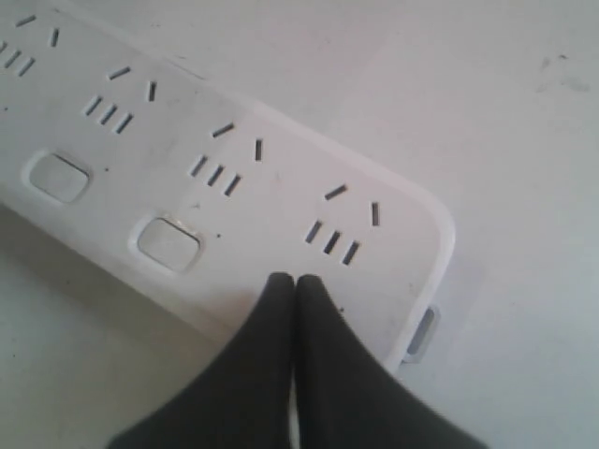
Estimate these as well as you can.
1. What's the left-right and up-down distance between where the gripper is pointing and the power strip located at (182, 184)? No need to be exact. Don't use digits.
Left: three centimetres, up: three centimetres.
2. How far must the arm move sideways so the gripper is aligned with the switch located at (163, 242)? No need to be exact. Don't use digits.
Left: four centimetres.
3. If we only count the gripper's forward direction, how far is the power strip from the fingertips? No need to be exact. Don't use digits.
Two centimetres.
